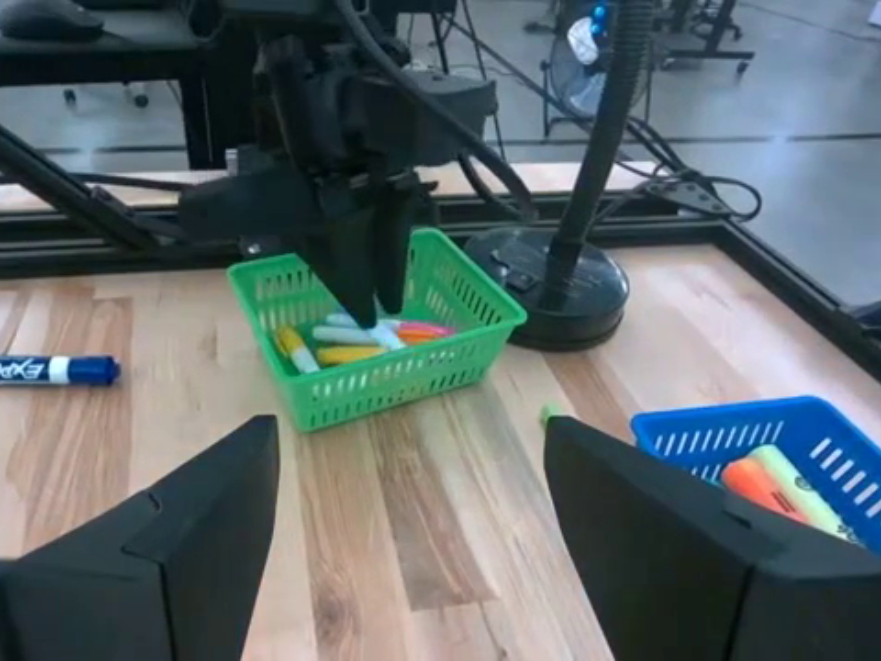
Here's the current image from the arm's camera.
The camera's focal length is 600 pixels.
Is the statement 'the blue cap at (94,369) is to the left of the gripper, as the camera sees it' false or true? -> true
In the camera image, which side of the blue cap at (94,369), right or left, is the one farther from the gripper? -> left
